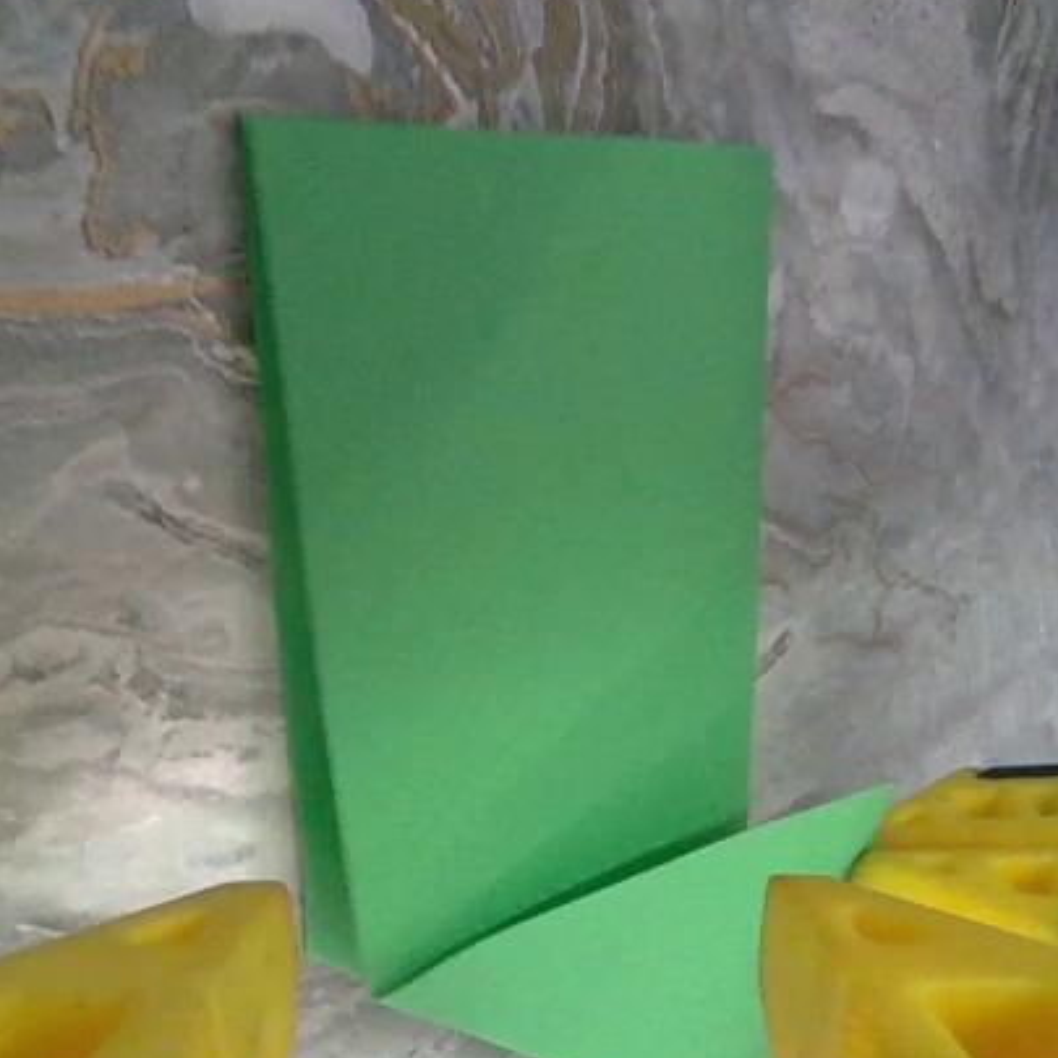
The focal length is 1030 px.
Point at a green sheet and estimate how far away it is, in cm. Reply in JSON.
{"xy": [510, 325], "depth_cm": 12.7}
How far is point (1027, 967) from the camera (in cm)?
7.1
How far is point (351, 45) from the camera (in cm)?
10.8
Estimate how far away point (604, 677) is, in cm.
15.5
